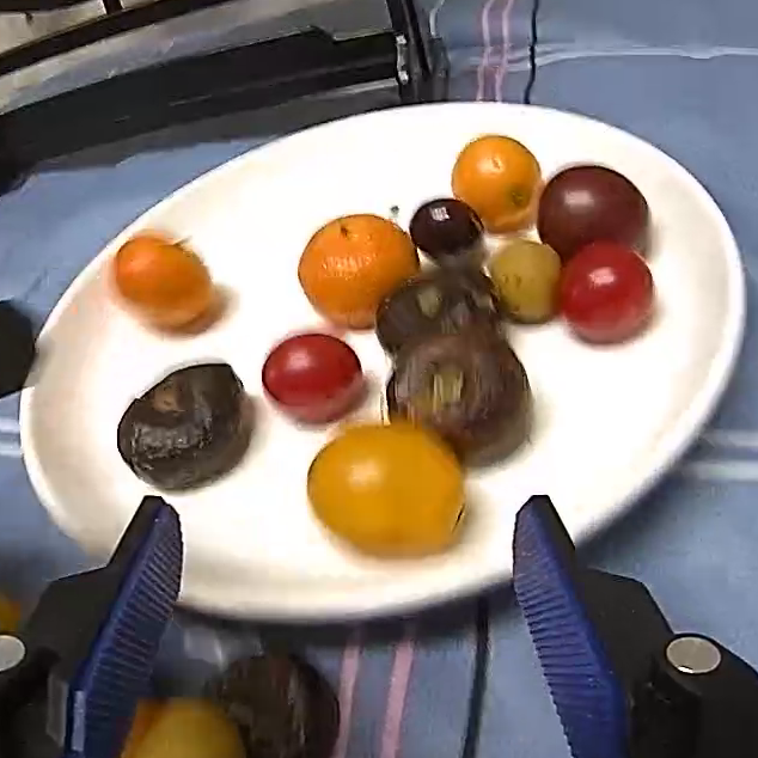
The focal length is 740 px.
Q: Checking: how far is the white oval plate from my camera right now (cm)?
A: 20.9cm from the camera.
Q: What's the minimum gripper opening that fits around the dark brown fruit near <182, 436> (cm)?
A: About 4.4cm.
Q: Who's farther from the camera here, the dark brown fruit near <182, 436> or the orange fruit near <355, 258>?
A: the orange fruit
